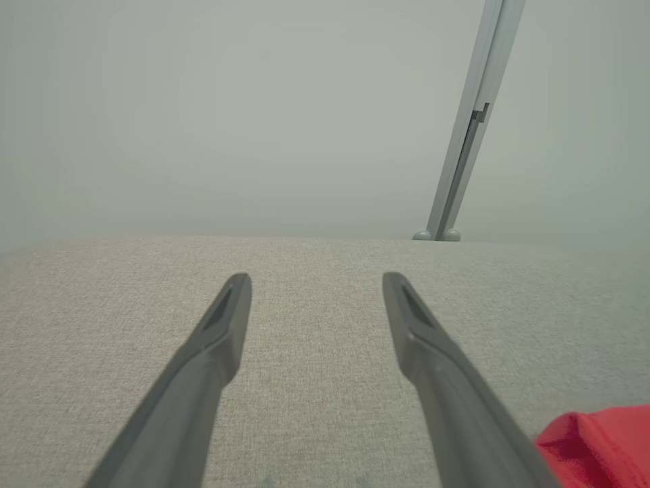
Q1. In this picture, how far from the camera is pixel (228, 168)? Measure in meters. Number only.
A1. 0.642

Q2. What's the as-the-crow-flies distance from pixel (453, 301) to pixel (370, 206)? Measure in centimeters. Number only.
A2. 42.7

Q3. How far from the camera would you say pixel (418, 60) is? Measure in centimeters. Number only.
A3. 57.8

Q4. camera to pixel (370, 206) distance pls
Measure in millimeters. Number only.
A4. 704

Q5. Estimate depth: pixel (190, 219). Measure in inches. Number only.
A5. 27.0

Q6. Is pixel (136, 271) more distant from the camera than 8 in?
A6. Yep

